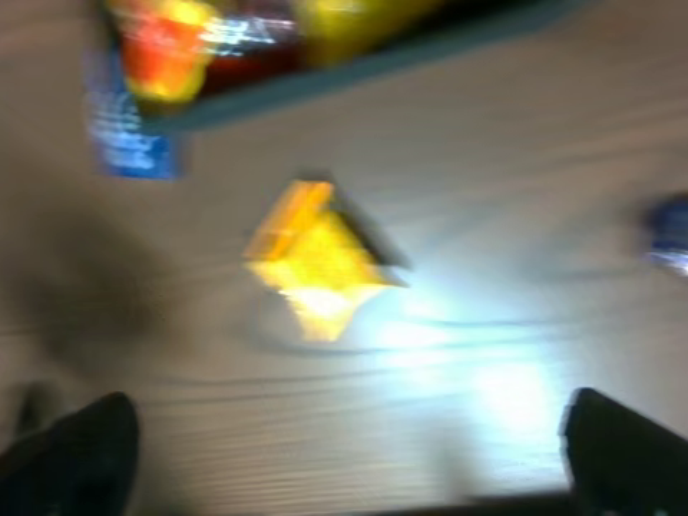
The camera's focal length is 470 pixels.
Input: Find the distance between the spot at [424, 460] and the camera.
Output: 32.0 cm.
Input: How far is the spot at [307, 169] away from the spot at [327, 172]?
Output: 1.2 cm.
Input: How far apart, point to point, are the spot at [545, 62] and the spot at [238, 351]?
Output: 25.8 cm.
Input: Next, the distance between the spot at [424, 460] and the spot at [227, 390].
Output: 14.8 cm.
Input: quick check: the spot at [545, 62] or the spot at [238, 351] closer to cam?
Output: The spot at [545, 62].
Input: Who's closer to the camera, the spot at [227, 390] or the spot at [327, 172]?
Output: The spot at [327, 172].
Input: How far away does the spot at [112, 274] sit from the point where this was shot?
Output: 32.5 cm.
